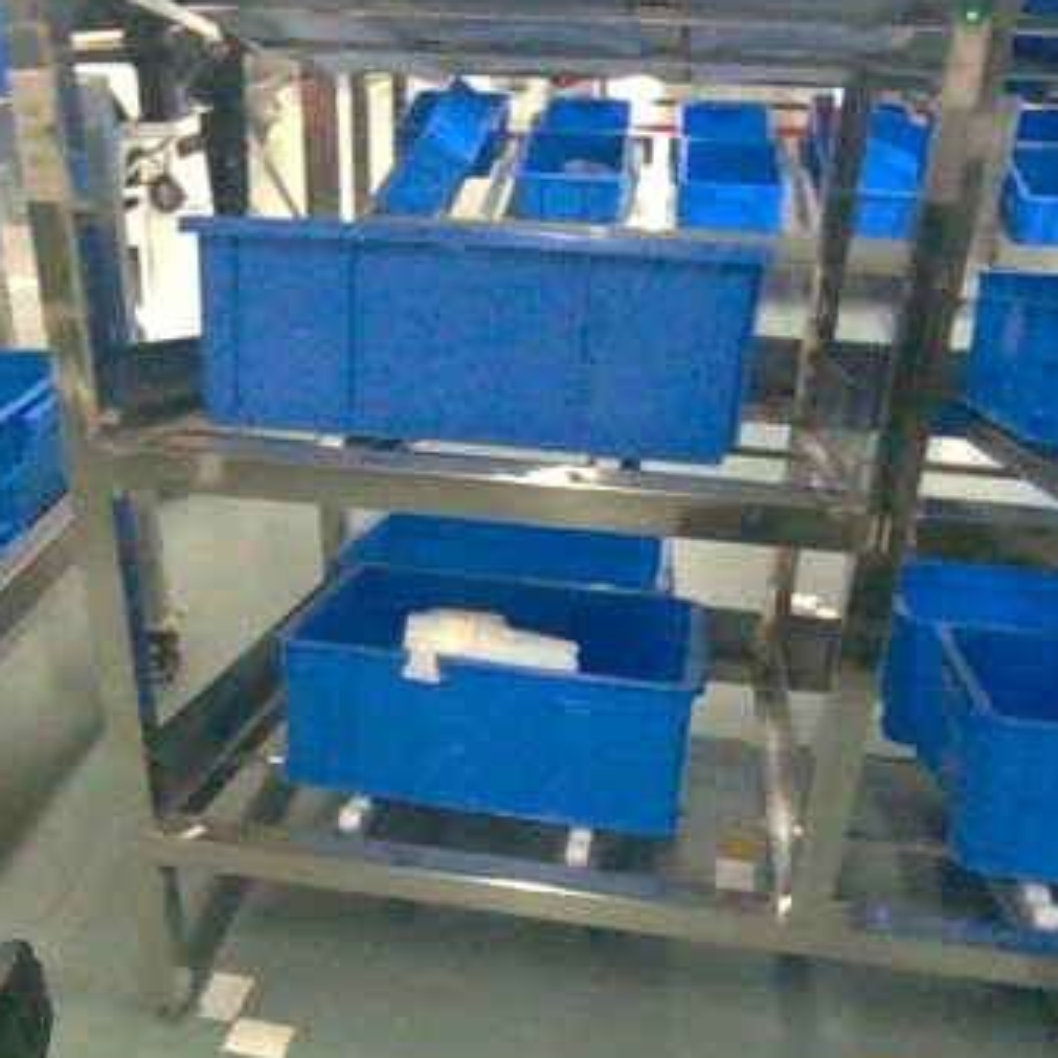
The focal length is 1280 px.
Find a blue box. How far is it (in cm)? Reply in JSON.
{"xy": [519, 742], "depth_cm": 128.1}
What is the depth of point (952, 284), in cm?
86.5
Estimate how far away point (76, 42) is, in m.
0.950
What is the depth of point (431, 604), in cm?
157.3
